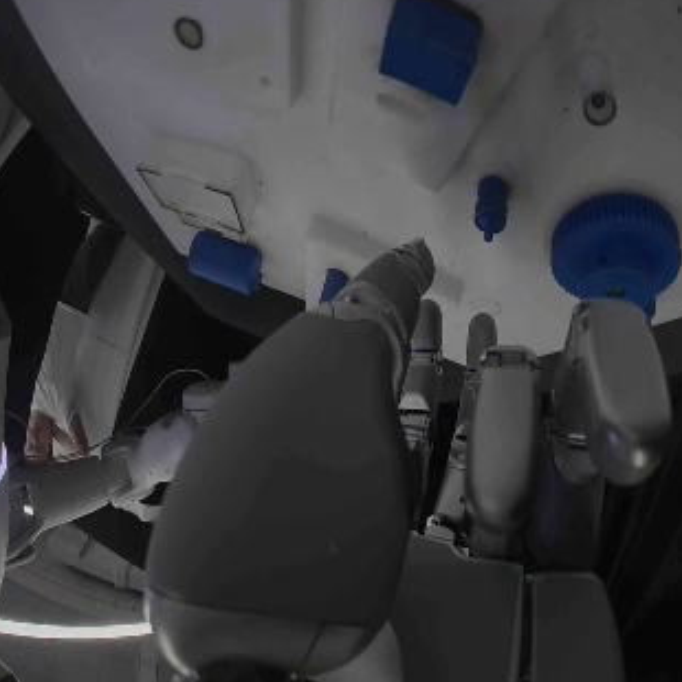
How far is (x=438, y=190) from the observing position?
4.42 inches

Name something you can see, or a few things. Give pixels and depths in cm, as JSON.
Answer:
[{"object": "gear", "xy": [614, 243], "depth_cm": 8.2}]

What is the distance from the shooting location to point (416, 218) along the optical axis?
14.5cm

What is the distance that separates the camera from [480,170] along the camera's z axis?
0.341 ft

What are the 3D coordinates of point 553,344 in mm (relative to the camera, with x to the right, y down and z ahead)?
(163, 1, 193)

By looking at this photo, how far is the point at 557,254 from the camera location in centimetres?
10.7

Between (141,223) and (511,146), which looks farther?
(141,223)

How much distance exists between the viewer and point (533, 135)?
80 millimetres

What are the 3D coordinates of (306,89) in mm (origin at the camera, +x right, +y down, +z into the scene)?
(-14, -78, 100)

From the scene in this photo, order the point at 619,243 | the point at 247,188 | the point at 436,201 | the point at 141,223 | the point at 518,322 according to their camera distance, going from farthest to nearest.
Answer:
the point at 141,223, the point at 518,322, the point at 247,188, the point at 436,201, the point at 619,243

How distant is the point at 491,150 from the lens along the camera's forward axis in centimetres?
9.4

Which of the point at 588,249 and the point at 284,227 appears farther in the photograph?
the point at 284,227

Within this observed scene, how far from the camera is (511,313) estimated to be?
0.610 feet

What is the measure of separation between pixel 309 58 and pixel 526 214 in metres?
0.103

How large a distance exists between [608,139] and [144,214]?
37.1cm

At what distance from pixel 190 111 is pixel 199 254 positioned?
117 mm

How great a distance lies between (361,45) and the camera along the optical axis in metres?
0.072

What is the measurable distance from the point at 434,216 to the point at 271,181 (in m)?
0.091
